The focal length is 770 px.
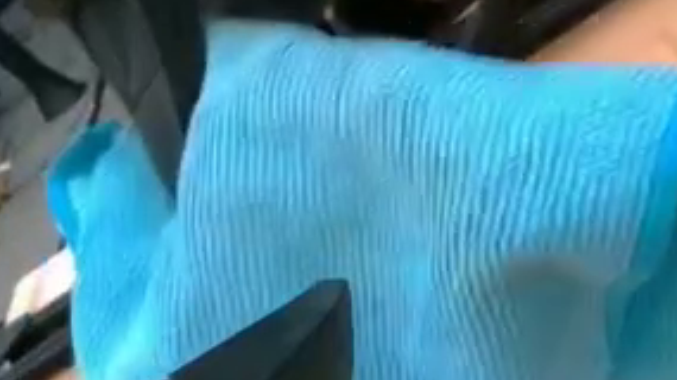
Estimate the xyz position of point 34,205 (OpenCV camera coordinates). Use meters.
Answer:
(-1.293, 0.068, 3.605)

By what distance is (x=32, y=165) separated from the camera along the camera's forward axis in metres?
3.938

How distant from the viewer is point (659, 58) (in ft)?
1.562

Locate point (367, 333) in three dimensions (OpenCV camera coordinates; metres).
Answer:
(0.005, 0.025, 0.136)

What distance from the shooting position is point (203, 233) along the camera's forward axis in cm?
14.9

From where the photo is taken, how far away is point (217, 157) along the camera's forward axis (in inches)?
5.81

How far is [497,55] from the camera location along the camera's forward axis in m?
0.560

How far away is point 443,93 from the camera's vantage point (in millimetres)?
126

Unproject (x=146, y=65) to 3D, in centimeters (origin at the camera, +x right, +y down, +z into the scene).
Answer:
(-4.3, -2.8, 18.6)

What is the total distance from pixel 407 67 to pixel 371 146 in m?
0.015

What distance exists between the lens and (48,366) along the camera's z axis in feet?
2.203

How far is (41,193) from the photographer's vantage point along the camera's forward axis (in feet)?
11.936

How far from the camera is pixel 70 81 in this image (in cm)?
408.9
